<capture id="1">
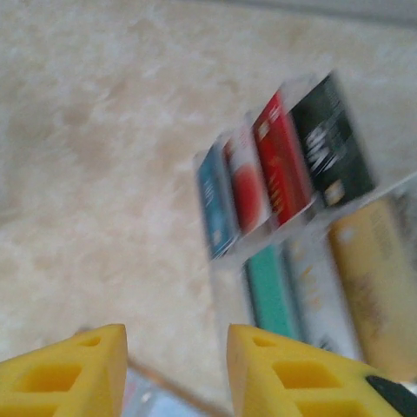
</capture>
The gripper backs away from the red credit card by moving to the left.
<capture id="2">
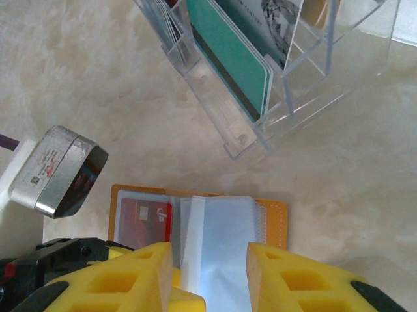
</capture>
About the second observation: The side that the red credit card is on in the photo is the left.
